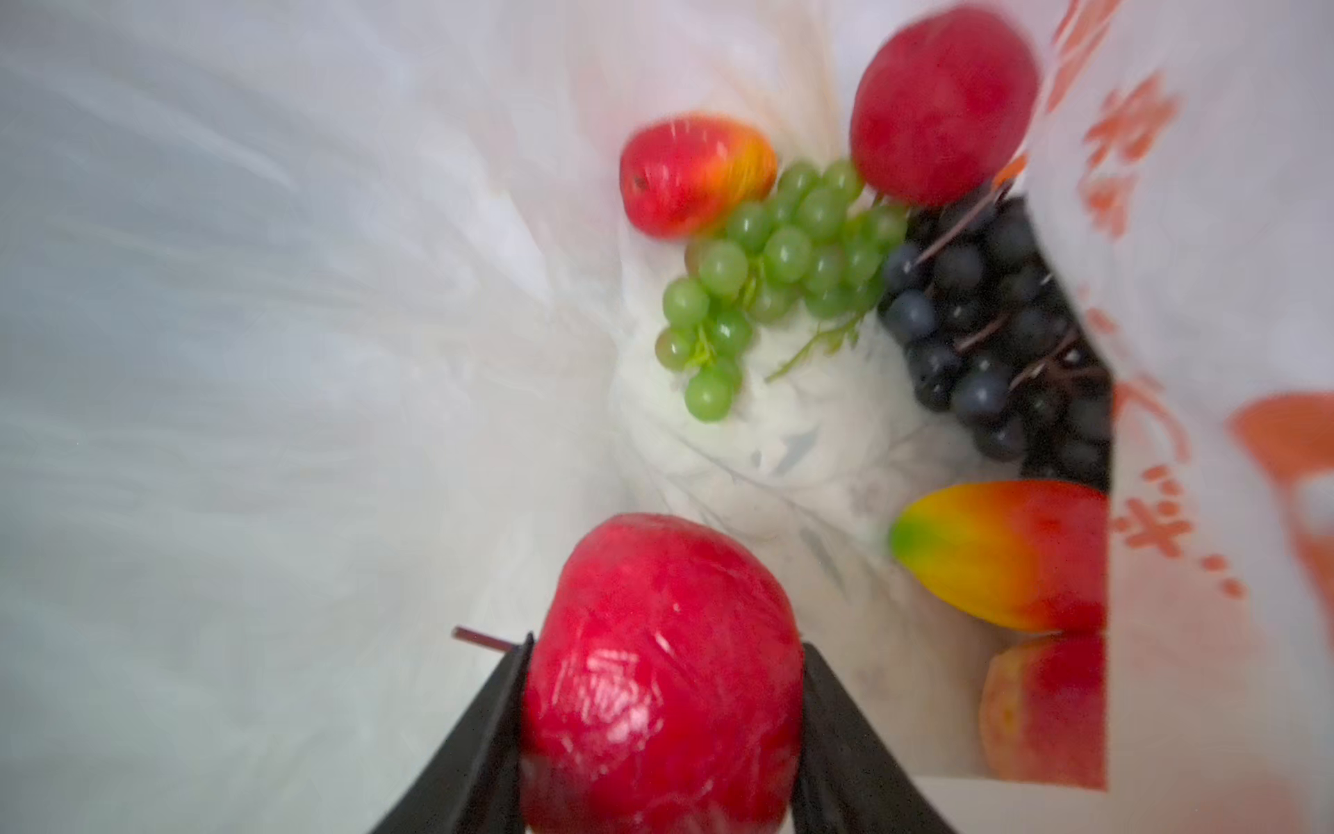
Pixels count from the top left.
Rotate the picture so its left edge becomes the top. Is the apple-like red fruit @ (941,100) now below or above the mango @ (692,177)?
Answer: below
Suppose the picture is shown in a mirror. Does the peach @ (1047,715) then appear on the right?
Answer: no
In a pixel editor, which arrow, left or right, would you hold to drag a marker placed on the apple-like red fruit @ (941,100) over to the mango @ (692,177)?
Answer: left
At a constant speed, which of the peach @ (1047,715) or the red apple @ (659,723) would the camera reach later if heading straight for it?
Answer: the peach
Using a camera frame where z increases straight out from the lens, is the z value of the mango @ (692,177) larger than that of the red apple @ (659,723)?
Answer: yes
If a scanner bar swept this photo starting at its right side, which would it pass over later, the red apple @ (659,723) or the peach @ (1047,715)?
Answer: the red apple
